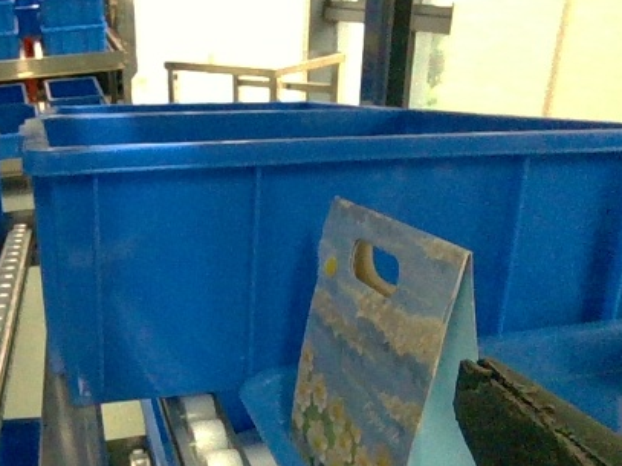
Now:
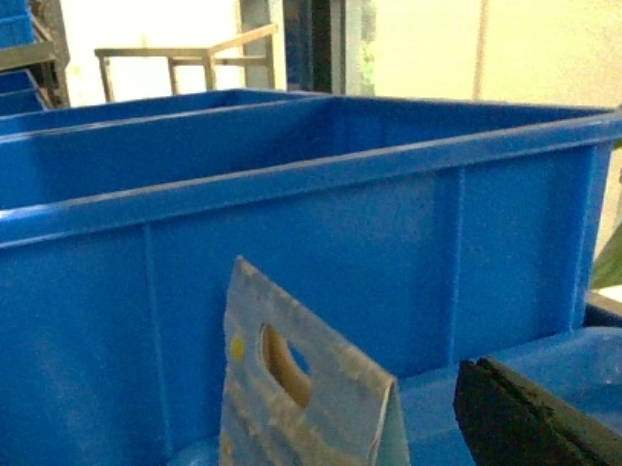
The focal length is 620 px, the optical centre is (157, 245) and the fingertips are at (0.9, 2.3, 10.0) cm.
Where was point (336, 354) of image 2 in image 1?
[423, 246]
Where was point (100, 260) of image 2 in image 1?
[216, 194]
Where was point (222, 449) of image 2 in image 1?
[303, 359]
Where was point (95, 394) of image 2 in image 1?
[197, 311]
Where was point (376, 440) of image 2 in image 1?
[452, 299]
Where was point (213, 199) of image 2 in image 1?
[315, 154]
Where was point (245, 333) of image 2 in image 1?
[338, 253]
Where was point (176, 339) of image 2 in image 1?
[267, 276]
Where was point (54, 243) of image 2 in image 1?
[185, 174]
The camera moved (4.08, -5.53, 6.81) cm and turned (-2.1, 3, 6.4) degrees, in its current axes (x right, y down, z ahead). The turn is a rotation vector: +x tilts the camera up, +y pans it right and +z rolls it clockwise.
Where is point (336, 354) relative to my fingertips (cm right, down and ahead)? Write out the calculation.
Same point in image 1: (423, 246)
Lens distortion: small
Without the rotation = (423, 246) rotated by (2.1, -3, -6.4) degrees = (383, 196)
Parallax in y = 196 - 354 = -158 px
Pixels from centre = 196 - 245 = -49 px
Depth = (focal length * move down - pixels from centre * move ahead) / parallax = (620 * (-5.53) - (-49) * 6.81) / (-158) = (-3428.6 - (-333.69)) / (-158) = -3094.91 / (-158) = 19.6 cm
Right of the camera = (x - centre x) * depth / focal length = (336 - 157) * 19.6 / 620 = 5.7 cm
Down from the camera = (y - centre y) * depth / focal length = (354 - 245) * 19.6 / 620 = 3.4 cm
Offset = (right, down, depth) - fingertips = (5.7, 3.4, 19.6) - (0.9, 2.3, 10.0) = (4.8, 1.1, 9.6) cm
Between the fingers? no
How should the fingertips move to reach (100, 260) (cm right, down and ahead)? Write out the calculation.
Same point in image 1: (216, 194)
Lens distortion: small
Without the rotation = (216, 194) rotated by (2.1, -3, -6.4) degrees = (176, 167)
Parallax in y = 167 - 260 = -93 px
Pixels from centre = 167 - 245 = -78 px
Depth = (focal length * move down - pixels from centre * move ahead) / parallax = (620 * (-5.53) - (-78) * 6.81) / (-93) = (-3428.6 - (-531.18)) / (-93) = -2897.42 / (-93) = 31.2 cm
Right of the camera = (x - centre x) * depth / focal length = (100 - 157) * 31.2 / 620 = -2.9 cm
Down from the camera = (y - centre y) * depth / focal length = (260 - 245) * 31.2 / 620 = 0.8 cm
Offset = (right, down, depth) - fingertips = (-2.9, 0.8, 31.2) - (0.9, 2.3, 10.0) = (-3.8, -1.5, 21.2) cm
Between the fingers? no
